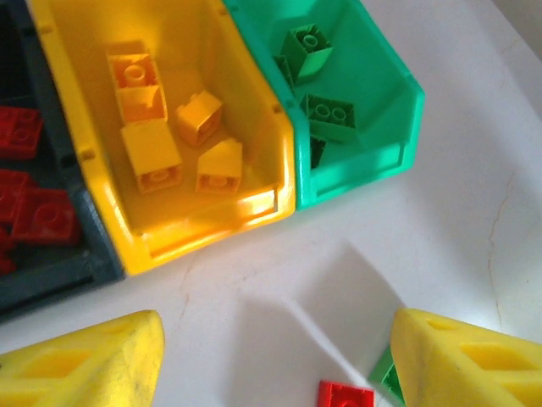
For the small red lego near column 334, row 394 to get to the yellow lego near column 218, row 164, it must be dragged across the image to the left.
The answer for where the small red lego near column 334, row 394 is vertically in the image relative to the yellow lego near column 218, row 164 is down.
